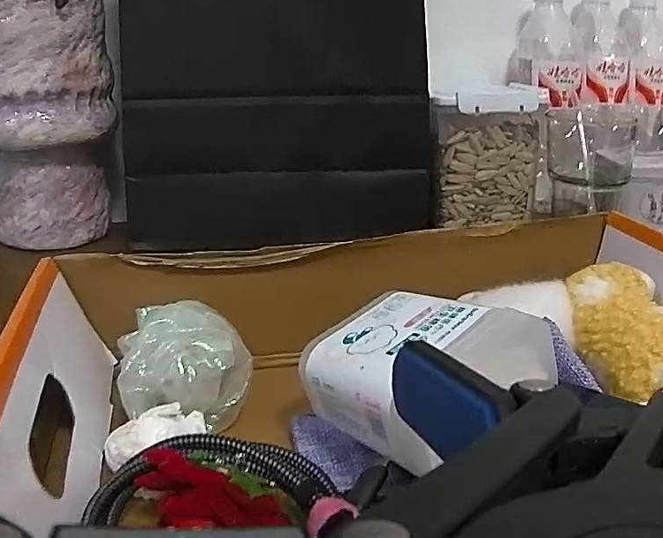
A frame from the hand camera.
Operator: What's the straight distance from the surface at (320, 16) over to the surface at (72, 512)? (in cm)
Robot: Roughly 42.8 cm.
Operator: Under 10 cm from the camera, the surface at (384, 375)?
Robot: No.
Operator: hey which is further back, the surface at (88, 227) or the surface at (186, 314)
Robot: The surface at (88, 227).
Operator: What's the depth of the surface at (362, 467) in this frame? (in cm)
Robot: Roughly 25.8 cm.
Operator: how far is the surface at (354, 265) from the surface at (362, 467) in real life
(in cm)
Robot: Roughly 12.8 cm.
